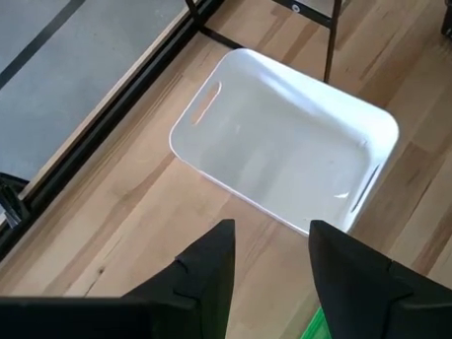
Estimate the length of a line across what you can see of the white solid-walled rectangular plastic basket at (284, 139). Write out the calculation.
Physical size ≈ 15.4 cm
Edges: (248, 202), (314, 79)
Size in the image = sqrt((314 - 248)^2 + (202 - 79)^2) = 140 px
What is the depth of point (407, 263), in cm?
34.1
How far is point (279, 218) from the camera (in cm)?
35.4
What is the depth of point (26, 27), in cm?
169.7
